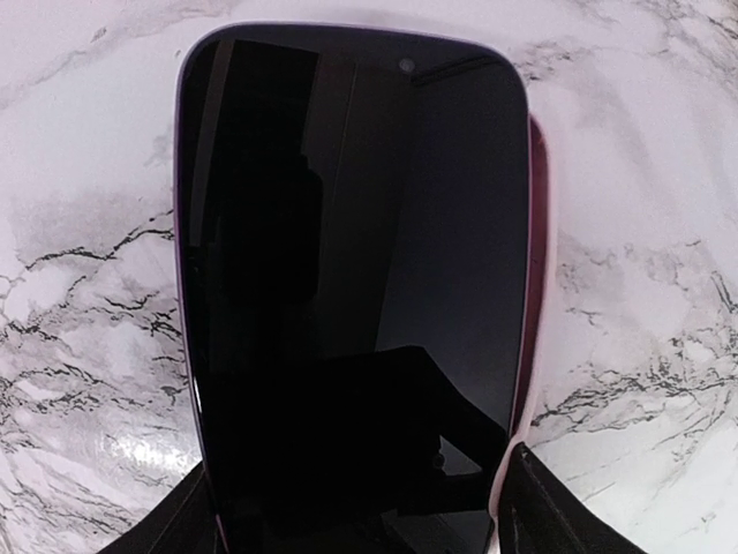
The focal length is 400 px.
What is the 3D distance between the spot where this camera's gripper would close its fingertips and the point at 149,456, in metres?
0.064

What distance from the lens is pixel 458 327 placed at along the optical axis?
81mm

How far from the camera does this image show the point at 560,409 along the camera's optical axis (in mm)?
101

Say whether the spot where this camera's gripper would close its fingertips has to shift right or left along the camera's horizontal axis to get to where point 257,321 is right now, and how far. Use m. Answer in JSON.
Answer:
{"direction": "left", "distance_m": 0.022}

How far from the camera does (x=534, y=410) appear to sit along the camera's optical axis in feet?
0.330

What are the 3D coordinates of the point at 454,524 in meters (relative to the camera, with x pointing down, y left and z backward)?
(0.063, -0.024, -0.084)

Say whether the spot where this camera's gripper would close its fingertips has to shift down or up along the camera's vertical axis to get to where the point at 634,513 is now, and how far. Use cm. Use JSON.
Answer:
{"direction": "down", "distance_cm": 3.7}

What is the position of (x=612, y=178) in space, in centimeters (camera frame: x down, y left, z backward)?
(-2.8, -7.4, -9.7)

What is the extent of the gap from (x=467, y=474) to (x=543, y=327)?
0.145 feet

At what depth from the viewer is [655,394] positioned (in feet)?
0.334

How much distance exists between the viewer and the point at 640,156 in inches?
3.83

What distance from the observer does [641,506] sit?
0.104 m

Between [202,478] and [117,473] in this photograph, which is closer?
[202,478]

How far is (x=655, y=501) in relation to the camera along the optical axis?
0.343 feet

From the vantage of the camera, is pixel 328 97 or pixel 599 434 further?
pixel 599 434

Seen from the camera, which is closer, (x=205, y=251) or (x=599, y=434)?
(x=205, y=251)

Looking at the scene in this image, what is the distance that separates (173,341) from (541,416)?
104 mm

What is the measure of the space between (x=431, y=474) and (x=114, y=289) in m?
0.094

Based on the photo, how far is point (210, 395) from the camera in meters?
0.078

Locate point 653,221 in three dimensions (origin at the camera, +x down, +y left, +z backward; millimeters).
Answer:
(-16, -90, -99)

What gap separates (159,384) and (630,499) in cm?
16.1

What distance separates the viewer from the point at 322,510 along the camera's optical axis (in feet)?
0.256

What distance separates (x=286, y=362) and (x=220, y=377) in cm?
1.4

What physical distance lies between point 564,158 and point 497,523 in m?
0.101

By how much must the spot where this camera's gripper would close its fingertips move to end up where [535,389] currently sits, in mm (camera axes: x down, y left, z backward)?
(-20, -48, -6)
